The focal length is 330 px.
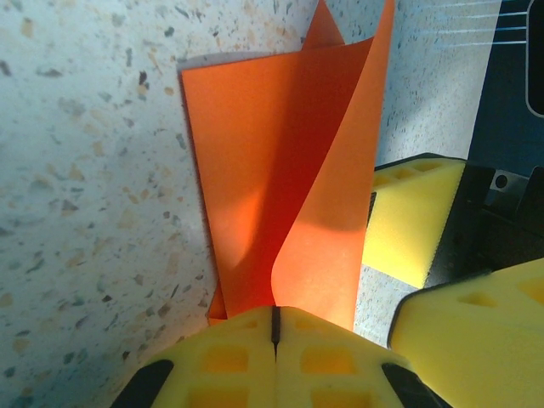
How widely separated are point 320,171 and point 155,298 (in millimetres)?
52

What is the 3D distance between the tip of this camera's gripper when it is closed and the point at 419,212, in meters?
0.076

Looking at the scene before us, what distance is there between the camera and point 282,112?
0.086 m

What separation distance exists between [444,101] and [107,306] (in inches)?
11.55

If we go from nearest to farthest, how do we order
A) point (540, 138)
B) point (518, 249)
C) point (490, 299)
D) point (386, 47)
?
point (490, 299), point (386, 47), point (518, 249), point (540, 138)

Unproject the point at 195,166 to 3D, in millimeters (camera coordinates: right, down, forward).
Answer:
(-17, -8, 74)

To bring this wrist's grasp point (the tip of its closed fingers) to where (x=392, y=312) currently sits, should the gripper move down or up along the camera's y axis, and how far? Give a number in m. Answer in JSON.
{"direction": "down", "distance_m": 0.066}

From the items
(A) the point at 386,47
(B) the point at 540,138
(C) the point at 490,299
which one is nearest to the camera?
(C) the point at 490,299

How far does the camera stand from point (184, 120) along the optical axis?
0.228 feet

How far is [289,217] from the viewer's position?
3.62 inches

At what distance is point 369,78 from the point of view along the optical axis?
8.6 cm

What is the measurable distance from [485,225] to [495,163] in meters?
0.510

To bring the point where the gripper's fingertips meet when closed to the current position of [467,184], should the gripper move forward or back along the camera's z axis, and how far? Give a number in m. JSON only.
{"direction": "forward", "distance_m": 0.040}

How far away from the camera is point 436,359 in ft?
0.217

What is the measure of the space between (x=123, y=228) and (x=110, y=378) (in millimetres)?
33

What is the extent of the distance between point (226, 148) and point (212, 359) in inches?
1.83

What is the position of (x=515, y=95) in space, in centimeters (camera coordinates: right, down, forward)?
(37.5, -16.6, 50.3)

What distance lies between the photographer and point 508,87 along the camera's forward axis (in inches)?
19.84

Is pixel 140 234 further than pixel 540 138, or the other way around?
pixel 540 138

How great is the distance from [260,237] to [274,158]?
0.85 inches

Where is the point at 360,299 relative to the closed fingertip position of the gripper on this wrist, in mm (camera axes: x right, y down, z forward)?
(55, 26, 115)

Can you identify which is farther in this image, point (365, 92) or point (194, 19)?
point (365, 92)

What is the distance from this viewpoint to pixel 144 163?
6.4cm

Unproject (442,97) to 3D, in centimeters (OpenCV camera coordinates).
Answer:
(13.9, -8.6, 26.7)

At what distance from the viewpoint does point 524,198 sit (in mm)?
126

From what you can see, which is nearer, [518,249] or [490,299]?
[490,299]

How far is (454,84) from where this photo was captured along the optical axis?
29.4 cm
